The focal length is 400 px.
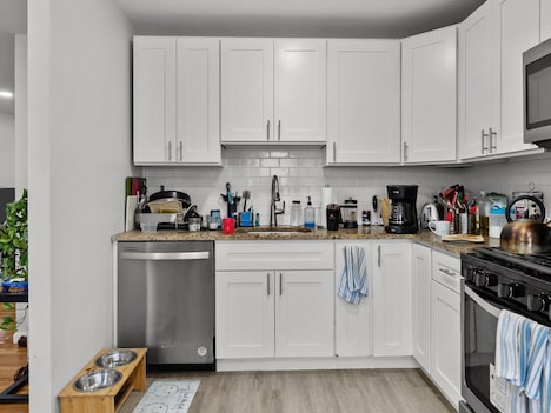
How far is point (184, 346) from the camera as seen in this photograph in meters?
2.73

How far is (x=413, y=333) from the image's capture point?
2.74m

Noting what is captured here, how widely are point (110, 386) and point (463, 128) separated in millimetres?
2600

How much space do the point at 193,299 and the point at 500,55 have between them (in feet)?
7.76

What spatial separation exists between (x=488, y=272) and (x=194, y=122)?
86.6 inches

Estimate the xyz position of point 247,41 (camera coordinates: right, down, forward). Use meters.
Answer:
(-0.21, -1.23, 2.99)

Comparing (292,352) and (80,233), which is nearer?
(80,233)

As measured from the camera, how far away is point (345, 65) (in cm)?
300

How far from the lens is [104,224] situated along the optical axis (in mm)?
2593

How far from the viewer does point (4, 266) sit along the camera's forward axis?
92.6 inches

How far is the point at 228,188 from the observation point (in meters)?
3.29

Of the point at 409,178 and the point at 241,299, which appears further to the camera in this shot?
the point at 409,178

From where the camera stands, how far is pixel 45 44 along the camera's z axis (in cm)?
189

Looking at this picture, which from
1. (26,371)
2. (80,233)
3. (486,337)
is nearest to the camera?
(486,337)

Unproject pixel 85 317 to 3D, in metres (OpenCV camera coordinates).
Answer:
(-1.07, 0.62, 2.32)

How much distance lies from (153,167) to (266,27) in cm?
145

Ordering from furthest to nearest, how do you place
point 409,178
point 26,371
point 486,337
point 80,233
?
point 409,178, point 26,371, point 80,233, point 486,337

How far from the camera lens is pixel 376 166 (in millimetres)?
3318

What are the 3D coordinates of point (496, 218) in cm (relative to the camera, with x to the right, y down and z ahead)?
(139, 7, 252)

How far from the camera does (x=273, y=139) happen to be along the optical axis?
303cm

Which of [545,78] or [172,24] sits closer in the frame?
[545,78]

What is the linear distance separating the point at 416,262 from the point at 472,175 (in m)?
1.01

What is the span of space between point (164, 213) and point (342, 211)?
140 cm
